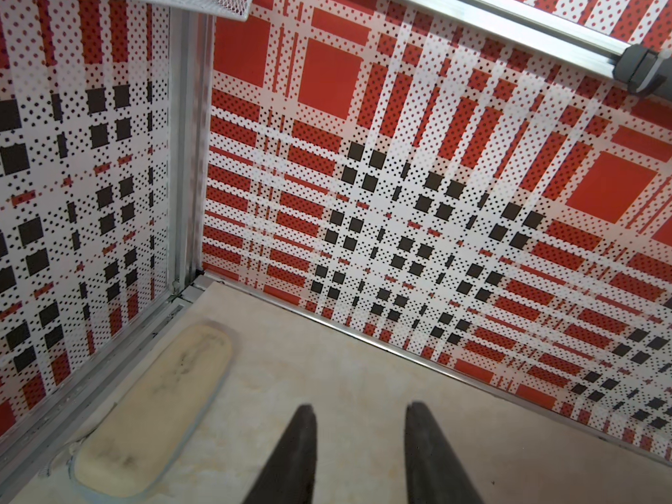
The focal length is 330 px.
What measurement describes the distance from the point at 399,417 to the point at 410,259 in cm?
20.8

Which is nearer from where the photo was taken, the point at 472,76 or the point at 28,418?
the point at 472,76

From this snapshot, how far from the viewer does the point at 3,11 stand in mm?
235

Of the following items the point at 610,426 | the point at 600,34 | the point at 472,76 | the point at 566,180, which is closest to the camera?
the point at 600,34

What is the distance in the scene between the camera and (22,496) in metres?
0.32

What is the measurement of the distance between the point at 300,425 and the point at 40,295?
0.40 metres

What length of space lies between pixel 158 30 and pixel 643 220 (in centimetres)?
60.9

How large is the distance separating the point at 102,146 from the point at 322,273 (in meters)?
0.33

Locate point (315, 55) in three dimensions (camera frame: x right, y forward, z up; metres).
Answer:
(-0.023, 0.383, 0.219)

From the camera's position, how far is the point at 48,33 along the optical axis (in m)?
0.27

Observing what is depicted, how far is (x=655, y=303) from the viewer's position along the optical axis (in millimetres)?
437

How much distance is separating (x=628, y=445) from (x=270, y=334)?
0.62 metres

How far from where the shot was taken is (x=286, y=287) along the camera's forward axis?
587mm

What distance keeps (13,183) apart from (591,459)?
2.510ft

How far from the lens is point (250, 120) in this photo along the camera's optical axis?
1.459 feet

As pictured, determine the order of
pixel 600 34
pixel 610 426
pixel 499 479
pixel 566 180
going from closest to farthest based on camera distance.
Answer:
pixel 600 34, pixel 566 180, pixel 499 479, pixel 610 426

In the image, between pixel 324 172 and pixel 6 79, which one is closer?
pixel 6 79

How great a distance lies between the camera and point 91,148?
0.34 m

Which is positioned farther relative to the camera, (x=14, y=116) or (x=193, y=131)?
(x=193, y=131)

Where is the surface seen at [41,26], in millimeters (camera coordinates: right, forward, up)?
(-227, 260, 164)

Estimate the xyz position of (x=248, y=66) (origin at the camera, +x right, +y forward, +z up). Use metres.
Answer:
(-0.109, 0.409, 0.219)

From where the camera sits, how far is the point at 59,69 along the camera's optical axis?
28.4 cm

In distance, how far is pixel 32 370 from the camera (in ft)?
1.26
